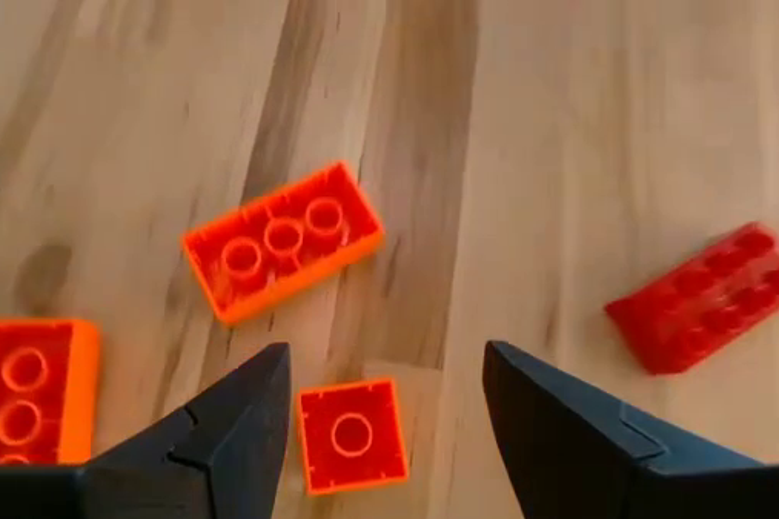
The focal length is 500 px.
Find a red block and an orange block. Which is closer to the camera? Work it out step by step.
Red block: at (707, 301), depth ≈ 17.9 cm
Orange block: at (31, 389), depth ≈ 15.3 cm
Comparison: 15.3 < 17.9
Closer to the camera: orange block
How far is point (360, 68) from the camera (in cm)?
21.4
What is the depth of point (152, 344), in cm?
17.8
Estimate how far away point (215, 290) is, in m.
0.167
